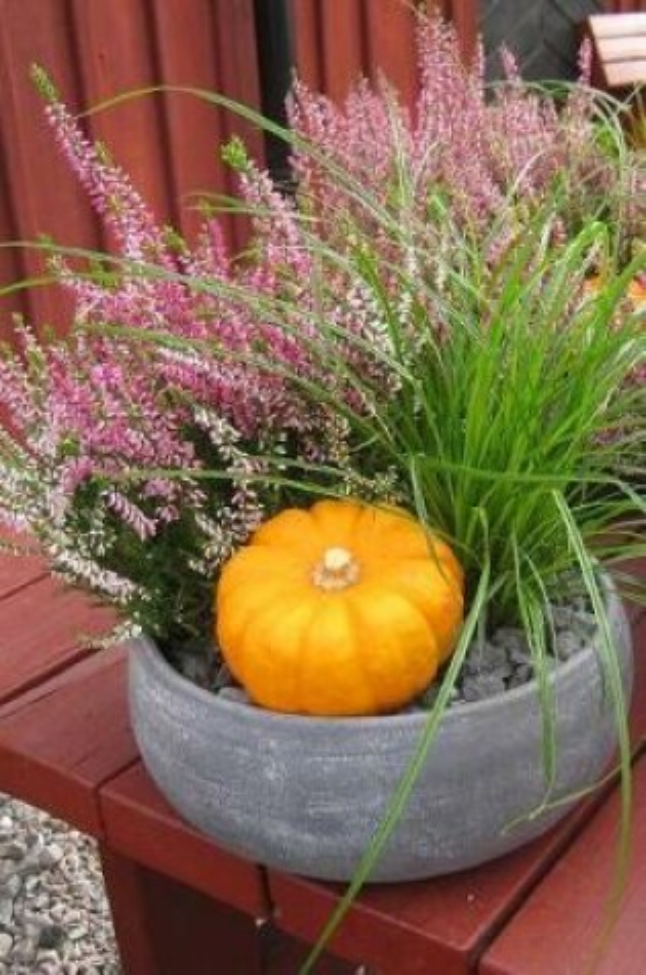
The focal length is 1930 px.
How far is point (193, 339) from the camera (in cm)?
108.5
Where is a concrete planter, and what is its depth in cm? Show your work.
Pixel: (364, 768)
Edge pixels: (150, 772), (606, 764)
Size in pixels = √((606 − 150)² + (772 − 764)²) = 456 px
Physical size ≈ 24.7 cm
Depth = focal length × physical size ÷ size in pixels = 1930 × 24.7 ÷ 456 = 104.5 cm
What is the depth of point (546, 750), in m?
1.042
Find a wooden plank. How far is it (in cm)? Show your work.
Pixel: (175, 844)
Edge pixels: (103, 791), (269, 912)
Size in pixels = √((269 − 103)² + (912 − 791)²) = 205 px
Physical size ≈ 12.4 cm
Depth = focal length × physical size ÷ size in pixels = 1930 × 12.4 ÷ 205 = 116.7 cm
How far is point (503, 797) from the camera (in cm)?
104.7
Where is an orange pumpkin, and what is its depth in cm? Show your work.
Pixel: (339, 610)
Edge pixels: (218, 633), (462, 586)
Size in pixels = √((462 − 218)² + (633 − 586)²) = 248 px
Physical size ≈ 13.5 cm
Depth = focal length × physical size ÷ size in pixels = 1930 × 13.5 ÷ 248 = 105.1 cm
